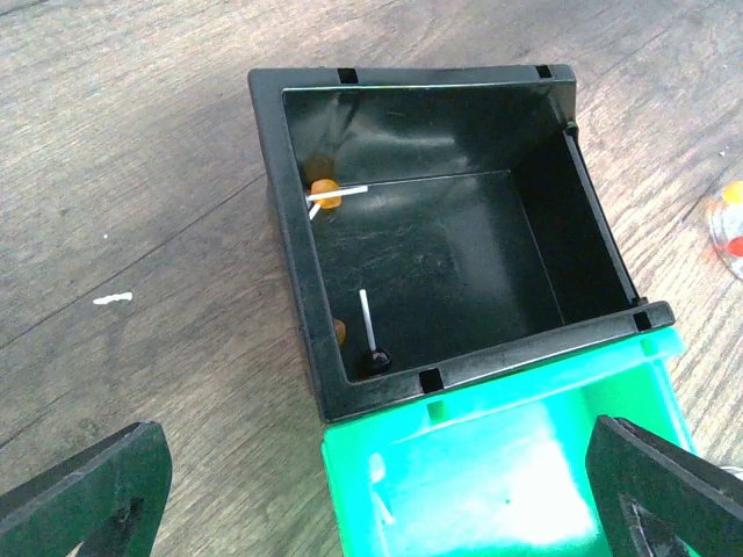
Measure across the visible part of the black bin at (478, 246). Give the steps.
True span ≈ 11.7 cm
Opposite edges: (417, 69), (499, 373)
Apparent span = √((499 − 417)² + (373 − 69)²) = 315 px
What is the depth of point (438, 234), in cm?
24.5
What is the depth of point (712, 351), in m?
0.282
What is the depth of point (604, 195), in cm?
29.2
